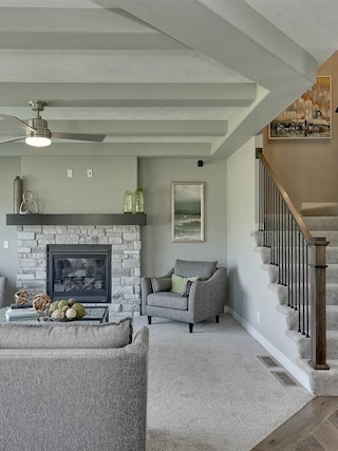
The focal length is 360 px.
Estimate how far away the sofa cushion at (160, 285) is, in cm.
531.6
